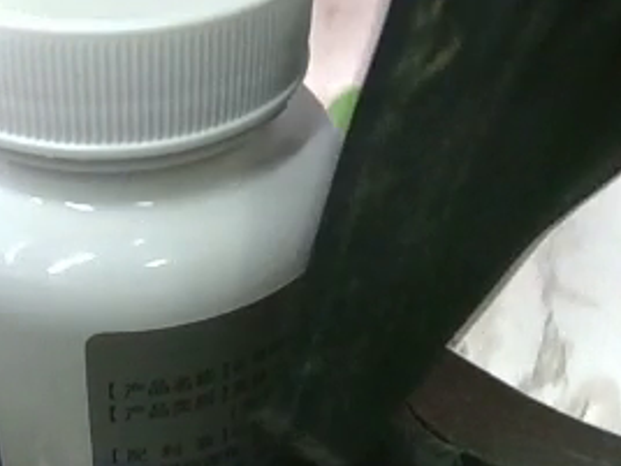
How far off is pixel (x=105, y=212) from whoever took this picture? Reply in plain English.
7.8 cm, roughly.
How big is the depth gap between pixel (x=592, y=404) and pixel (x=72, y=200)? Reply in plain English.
Just about 32.1 cm.
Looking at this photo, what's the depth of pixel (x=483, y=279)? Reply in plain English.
About 7.3 cm.
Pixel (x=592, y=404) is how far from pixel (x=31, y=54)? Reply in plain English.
About 36.8 cm, straight-line.
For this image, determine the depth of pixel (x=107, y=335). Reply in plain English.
Around 7.9 cm.
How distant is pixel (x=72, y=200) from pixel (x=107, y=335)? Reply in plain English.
They're about 1.2 cm apart.
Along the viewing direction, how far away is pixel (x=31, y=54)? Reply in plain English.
6.8 cm or so.
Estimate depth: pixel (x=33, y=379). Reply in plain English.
Roughly 8.3 cm.
